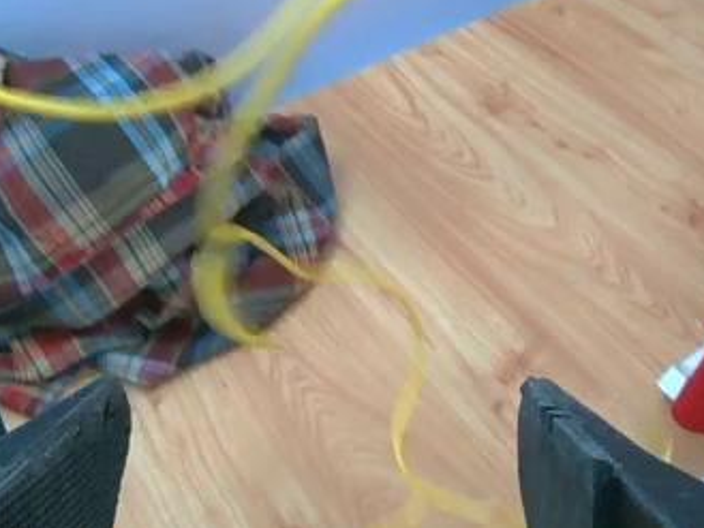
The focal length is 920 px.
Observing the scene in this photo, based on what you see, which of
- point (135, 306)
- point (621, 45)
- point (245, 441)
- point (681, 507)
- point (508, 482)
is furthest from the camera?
point (621, 45)

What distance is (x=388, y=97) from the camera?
0.756 meters

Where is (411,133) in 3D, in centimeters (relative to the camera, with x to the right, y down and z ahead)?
(4.7, -10.2, 72.2)

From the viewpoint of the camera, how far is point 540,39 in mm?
788

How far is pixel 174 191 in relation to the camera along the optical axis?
563 mm

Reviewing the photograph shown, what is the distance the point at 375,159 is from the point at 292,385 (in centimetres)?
21.4

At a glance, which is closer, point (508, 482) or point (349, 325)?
point (508, 482)

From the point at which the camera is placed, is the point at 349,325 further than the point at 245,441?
Yes

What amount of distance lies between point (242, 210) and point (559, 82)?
0.304 meters

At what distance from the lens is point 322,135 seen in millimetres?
730

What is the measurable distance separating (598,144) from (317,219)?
225 millimetres

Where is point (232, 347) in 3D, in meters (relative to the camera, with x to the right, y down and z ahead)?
(-0.077, 0.054, 0.591)

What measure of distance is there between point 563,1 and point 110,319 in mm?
499

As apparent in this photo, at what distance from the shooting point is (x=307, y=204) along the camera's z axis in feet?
2.069

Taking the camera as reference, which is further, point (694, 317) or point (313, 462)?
point (694, 317)

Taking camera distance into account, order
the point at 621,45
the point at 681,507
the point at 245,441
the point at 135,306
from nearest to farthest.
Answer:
1. the point at 681,507
2. the point at 245,441
3. the point at 135,306
4. the point at 621,45

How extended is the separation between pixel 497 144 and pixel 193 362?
286mm

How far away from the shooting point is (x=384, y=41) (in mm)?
831

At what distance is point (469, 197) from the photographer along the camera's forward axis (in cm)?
66.5

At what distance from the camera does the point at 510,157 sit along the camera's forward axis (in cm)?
69.2

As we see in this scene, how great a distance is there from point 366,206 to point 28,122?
238 mm

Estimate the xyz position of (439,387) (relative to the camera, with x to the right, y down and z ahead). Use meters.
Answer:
(0.053, 0.075, 0.556)

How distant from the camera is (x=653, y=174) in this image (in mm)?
662
